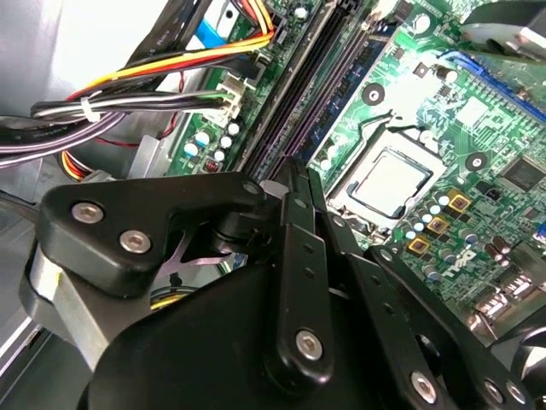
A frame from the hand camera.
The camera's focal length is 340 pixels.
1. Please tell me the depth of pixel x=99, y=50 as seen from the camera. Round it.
0.19 metres
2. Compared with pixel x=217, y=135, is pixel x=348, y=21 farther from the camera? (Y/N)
N
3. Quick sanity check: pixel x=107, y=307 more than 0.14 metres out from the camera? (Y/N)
N
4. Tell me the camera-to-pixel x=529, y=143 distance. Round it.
0.19 metres
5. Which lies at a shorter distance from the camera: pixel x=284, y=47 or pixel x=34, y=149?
pixel x=34, y=149
